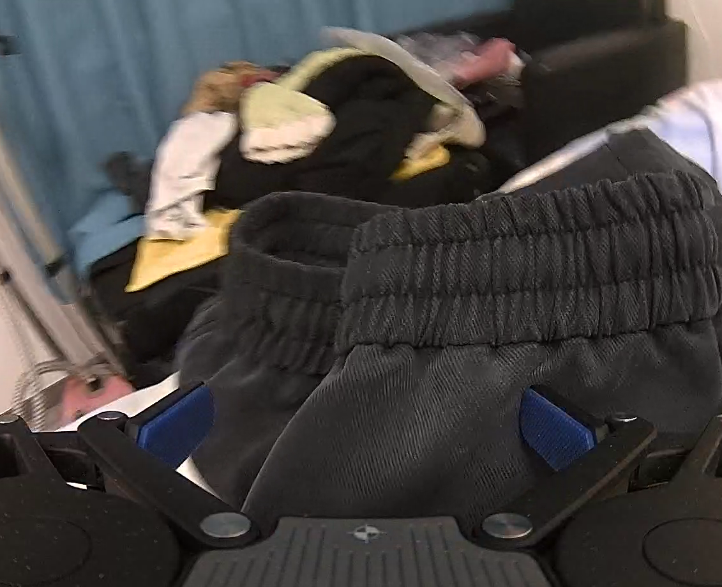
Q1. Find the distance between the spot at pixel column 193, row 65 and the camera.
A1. In this image, the depth of the spot at pixel column 193, row 65 is roughly 1.072 m.

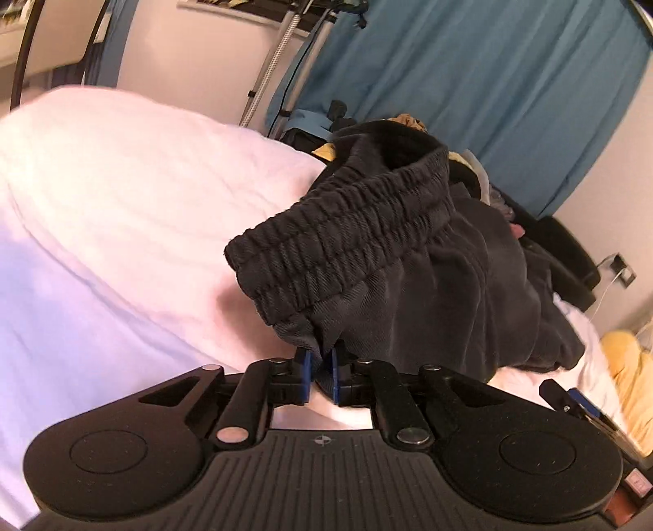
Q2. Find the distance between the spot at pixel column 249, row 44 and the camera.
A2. In this image, the depth of the spot at pixel column 249, row 44 is roughly 1.089 m.

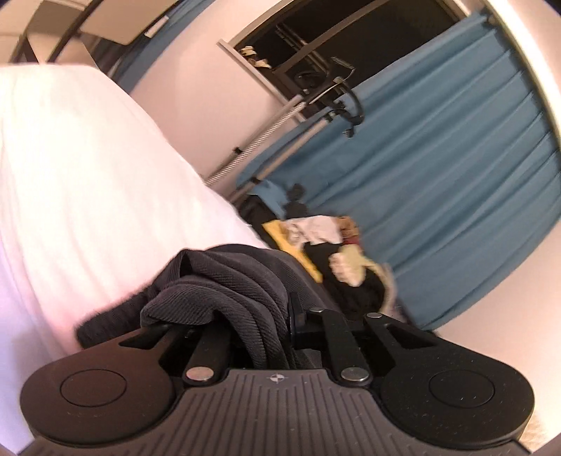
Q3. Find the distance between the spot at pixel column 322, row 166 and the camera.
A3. In this image, the depth of the spot at pixel column 322, row 166 is roughly 1.365 m.

